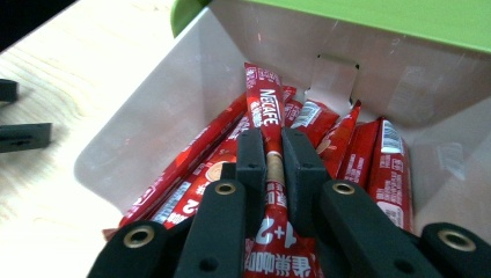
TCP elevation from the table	88 millimeters
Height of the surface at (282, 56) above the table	74 millimeters
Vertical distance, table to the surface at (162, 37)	0 millimeters
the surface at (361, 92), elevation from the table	60 millimeters
